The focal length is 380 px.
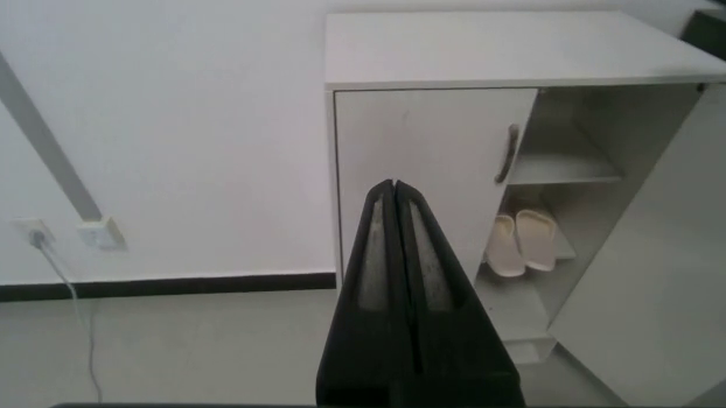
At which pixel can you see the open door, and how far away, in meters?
(667, 264), 0.608 meters

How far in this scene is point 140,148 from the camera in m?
0.785

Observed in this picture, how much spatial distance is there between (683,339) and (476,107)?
54.4 centimetres

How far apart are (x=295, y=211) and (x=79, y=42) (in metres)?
0.512

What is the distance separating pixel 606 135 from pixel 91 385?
49.95 inches

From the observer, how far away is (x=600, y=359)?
2.577ft

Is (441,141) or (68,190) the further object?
(68,190)

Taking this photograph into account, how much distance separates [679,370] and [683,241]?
0.796ft

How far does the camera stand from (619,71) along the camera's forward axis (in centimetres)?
46.1

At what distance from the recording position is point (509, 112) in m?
0.471

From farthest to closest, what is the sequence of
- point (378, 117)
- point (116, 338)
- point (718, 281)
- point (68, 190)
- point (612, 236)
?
point (116, 338) > point (68, 190) > point (612, 236) > point (718, 281) > point (378, 117)

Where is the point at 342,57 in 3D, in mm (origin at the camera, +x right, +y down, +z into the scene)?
(-26, -183, 483)

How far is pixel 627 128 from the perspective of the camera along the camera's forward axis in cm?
64.5

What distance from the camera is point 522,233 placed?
2.668 ft

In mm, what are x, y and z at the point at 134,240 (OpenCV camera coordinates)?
(-571, 92, 959)

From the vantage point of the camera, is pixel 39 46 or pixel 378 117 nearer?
pixel 378 117

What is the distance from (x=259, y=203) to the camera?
2.968 ft

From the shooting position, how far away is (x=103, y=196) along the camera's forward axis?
859mm
